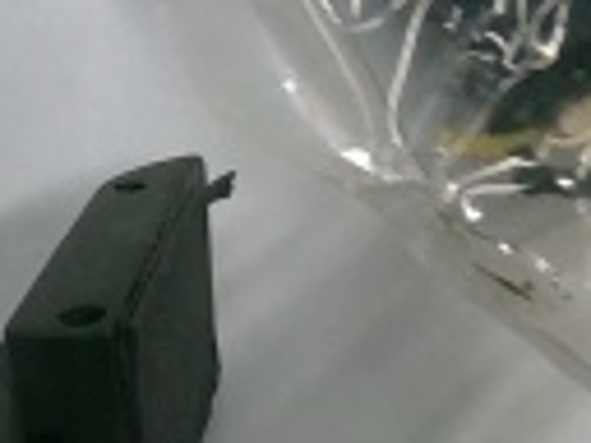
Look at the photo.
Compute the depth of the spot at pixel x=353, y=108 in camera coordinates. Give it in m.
0.111 m
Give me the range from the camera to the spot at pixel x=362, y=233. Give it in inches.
4.6 in
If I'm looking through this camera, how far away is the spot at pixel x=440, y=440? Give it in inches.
4.5 in
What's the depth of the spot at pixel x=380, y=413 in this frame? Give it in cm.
11.2 cm
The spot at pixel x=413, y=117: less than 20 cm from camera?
yes
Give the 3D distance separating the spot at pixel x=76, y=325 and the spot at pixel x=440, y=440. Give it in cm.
5.6 cm
